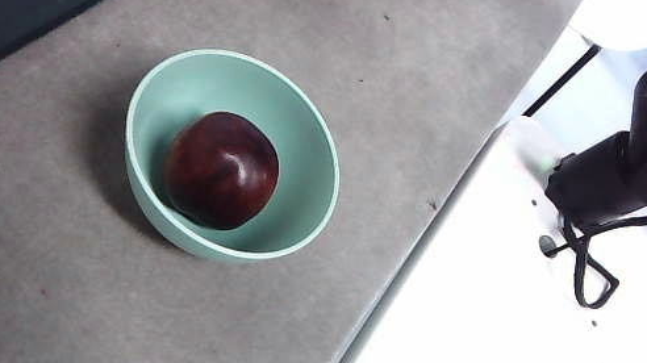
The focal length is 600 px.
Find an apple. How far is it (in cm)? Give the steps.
Position in the image: (222, 163)
Opposite edges: (181, 211), (260, 132)
Span in pixels = sqrt((260 - 181)**2 + (211 - 132)**2) = 112 px
Real span ~ 6.0 cm
Distance from the camera = focal length * real span / span in pixels = 600 * 6.0 / 112 = 32.1 cm
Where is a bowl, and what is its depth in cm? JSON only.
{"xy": [196, 83], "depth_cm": 33.9}
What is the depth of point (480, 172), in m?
0.470
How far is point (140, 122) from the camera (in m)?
0.321
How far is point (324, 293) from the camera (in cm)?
37.5
